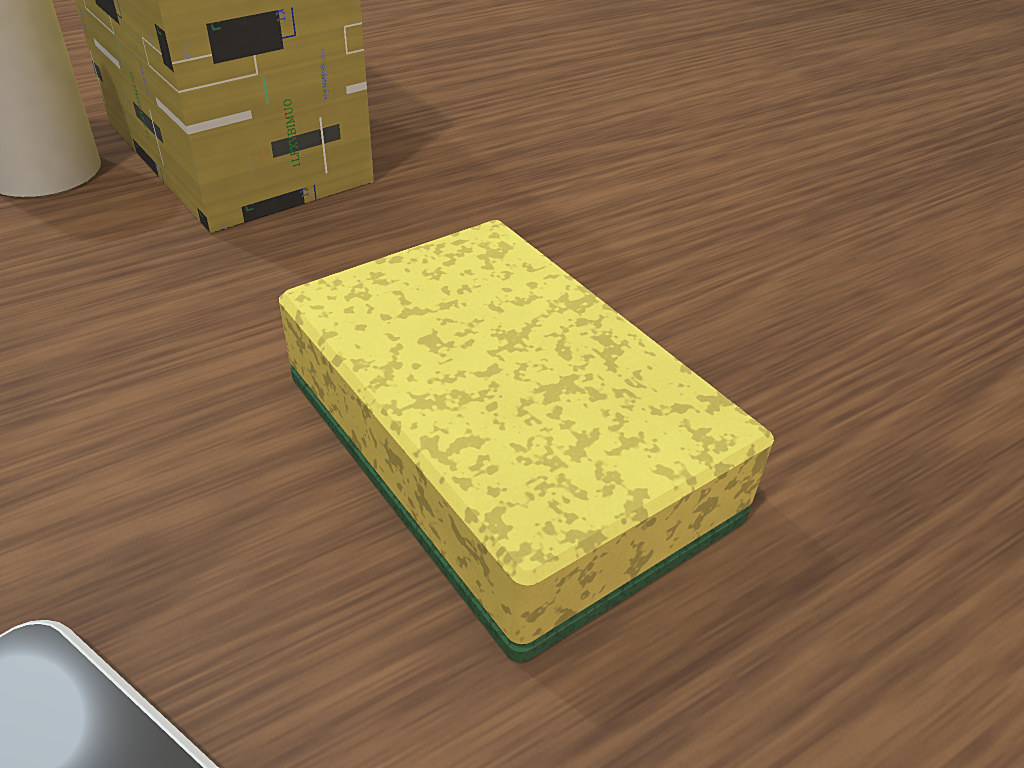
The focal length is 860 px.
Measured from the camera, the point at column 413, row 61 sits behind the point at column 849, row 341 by 155 mm.
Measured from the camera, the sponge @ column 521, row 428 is 195 mm away.
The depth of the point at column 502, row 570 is 170 mm.
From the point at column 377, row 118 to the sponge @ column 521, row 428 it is 233 mm.
